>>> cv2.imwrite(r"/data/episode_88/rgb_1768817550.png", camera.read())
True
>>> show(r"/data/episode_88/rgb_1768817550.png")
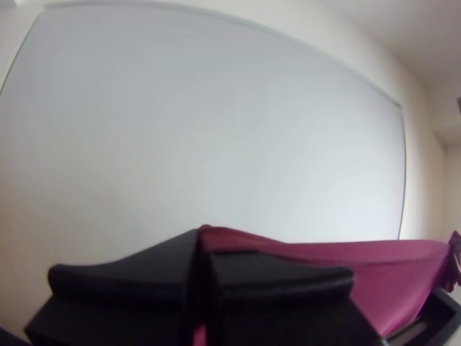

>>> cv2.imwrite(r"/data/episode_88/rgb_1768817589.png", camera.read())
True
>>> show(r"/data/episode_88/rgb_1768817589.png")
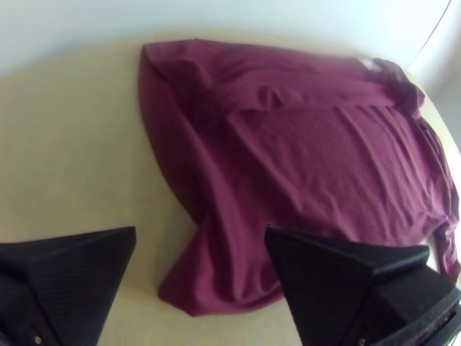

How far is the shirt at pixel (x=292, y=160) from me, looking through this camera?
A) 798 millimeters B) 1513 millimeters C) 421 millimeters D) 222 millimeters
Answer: D
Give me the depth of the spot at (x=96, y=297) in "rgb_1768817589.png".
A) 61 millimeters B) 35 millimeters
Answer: A
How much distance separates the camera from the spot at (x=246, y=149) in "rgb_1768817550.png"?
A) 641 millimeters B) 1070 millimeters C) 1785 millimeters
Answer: A
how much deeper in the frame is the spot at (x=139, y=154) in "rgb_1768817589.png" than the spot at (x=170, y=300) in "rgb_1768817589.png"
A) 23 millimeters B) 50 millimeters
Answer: B
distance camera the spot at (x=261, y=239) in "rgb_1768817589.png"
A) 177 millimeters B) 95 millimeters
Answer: A
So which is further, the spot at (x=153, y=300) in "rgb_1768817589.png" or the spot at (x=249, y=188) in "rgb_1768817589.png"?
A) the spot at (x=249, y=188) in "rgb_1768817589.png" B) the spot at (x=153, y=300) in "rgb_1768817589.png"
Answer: A
